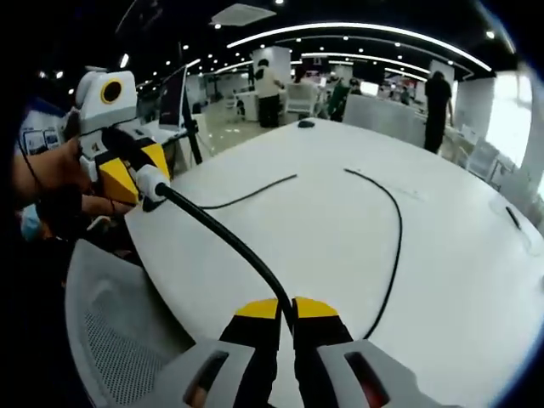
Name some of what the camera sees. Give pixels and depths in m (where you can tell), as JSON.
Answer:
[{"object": "gland", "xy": [148, 181], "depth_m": 0.094}, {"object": "cable", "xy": [222, 235]}]

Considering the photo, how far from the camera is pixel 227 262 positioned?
30.3 cm

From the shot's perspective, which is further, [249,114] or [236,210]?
[249,114]

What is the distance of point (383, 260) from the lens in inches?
11.21

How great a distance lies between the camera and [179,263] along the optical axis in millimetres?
299

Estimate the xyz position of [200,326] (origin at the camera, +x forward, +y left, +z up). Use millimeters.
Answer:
(211, 121, -174)

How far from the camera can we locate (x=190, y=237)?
348mm

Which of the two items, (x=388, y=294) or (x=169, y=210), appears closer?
(x=388, y=294)

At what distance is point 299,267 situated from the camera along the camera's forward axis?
291 mm

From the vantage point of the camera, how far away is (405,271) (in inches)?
10.19

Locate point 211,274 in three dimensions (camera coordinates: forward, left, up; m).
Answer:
(0.283, 0.120, -0.109)

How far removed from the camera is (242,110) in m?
3.766

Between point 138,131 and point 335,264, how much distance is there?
0.347 meters

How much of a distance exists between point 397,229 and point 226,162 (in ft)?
1.860

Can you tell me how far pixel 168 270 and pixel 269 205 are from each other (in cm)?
26.4

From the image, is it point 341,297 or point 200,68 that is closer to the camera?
point 341,297

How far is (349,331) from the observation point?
0.201 meters
